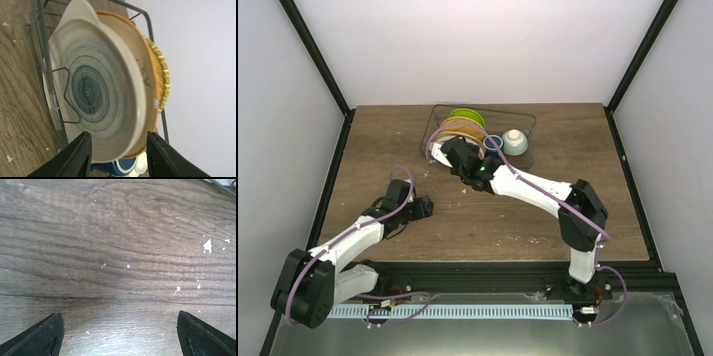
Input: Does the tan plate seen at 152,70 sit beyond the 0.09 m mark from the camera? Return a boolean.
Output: true
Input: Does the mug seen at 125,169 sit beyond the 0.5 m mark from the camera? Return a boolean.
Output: false
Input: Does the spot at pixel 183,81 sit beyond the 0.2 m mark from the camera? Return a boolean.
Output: true
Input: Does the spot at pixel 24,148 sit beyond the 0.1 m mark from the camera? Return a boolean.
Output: true
